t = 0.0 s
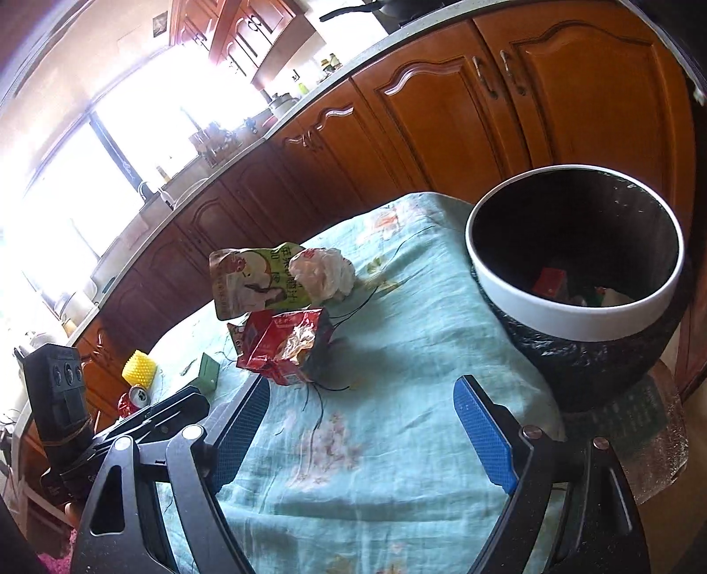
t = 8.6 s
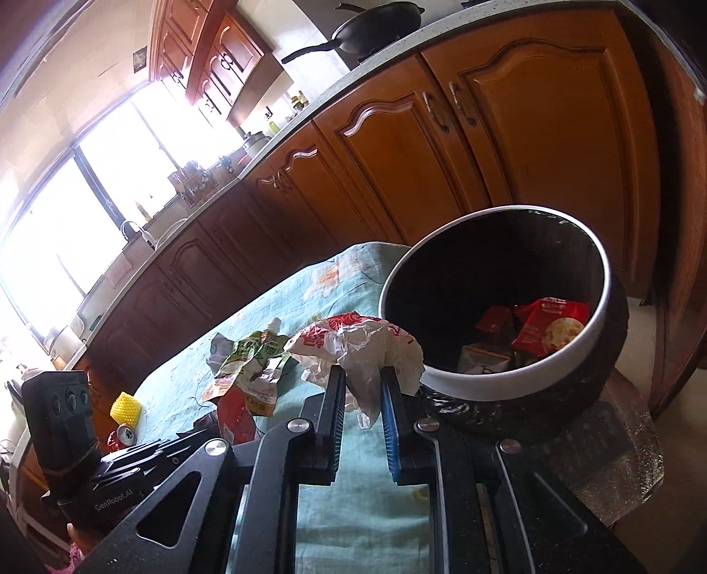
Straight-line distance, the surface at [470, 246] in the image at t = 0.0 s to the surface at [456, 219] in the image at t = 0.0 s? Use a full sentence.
Taking depth into account, the surface at [470, 246] in the image at t = 0.0 s and the surface at [456, 219] in the image at t = 0.0 s are 13cm apart.
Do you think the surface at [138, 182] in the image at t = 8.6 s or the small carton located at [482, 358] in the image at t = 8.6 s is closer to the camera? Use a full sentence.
Of the surface at [138, 182] in the image at t = 8.6 s and the small carton located at [482, 358] in the image at t = 8.6 s, the camera is closer to the small carton located at [482, 358] in the image at t = 8.6 s.
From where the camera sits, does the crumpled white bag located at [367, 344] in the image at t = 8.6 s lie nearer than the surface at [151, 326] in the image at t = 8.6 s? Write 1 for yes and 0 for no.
1
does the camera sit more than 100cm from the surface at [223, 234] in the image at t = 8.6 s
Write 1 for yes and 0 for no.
1
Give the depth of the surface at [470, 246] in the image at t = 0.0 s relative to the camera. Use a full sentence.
The picture puts the surface at [470, 246] in the image at t = 0.0 s at a depth of 20cm.
